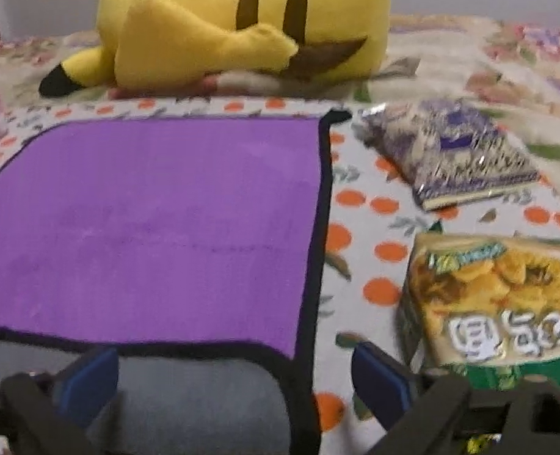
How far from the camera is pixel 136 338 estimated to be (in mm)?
211

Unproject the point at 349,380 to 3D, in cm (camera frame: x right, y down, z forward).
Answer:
(3.2, 6.8, 19.3)

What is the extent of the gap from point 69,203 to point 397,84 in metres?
0.422

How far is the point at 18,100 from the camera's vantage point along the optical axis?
0.599m

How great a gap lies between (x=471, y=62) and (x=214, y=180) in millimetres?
505

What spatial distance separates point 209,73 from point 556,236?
0.446 m

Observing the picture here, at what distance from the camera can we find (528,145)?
1.334ft

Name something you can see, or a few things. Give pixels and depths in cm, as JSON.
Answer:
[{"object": "towel", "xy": [143, 222], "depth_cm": 28.8}, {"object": "purple packet", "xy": [448, 151], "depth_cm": 31.5}]

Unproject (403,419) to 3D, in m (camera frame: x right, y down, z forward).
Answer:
(0.023, 0.034, 0.074)

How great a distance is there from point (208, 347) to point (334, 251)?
10.7cm

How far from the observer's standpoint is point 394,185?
325mm

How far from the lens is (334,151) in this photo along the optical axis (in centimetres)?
36.8

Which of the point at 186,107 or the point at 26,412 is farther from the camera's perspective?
the point at 186,107

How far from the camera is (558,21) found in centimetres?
131.5

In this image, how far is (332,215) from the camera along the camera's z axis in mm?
298

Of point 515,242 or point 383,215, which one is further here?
point 383,215

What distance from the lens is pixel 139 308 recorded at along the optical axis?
0.227 m

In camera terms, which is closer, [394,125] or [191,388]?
[191,388]
